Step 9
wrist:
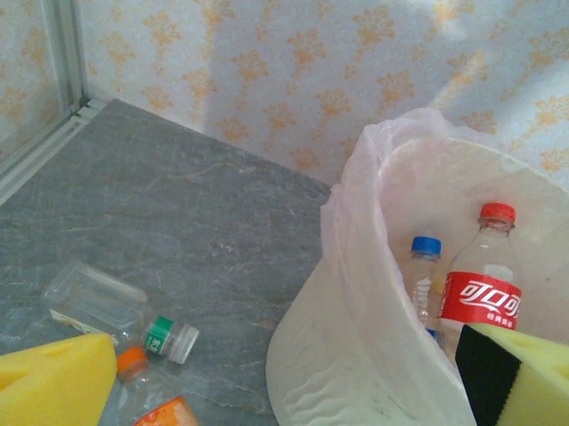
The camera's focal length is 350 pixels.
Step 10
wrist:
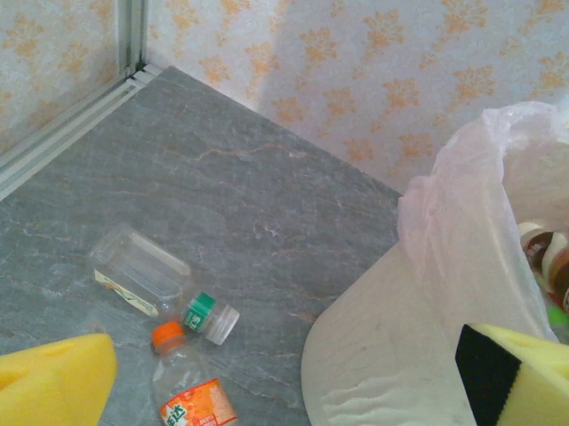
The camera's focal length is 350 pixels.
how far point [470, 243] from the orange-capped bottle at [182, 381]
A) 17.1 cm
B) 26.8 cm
B
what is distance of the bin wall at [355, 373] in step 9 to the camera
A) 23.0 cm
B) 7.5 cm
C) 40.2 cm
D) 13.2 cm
A
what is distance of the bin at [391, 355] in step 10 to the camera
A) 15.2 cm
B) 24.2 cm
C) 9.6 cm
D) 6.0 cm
B
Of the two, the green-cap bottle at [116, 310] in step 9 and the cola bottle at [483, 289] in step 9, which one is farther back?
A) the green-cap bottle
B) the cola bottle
A
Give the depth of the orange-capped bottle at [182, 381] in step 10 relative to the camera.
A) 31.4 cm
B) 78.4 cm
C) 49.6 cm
A
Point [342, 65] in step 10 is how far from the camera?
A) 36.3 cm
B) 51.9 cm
B
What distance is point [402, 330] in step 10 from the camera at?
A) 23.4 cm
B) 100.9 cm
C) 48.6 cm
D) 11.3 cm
A
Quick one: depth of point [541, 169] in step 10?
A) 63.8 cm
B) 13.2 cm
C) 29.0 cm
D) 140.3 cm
C
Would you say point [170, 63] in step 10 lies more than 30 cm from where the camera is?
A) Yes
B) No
A
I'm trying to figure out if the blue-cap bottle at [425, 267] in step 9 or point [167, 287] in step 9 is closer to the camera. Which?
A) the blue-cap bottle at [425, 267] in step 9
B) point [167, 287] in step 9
A
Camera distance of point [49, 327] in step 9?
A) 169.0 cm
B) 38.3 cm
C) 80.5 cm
B
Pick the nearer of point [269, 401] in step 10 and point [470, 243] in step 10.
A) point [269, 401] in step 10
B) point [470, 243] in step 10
B
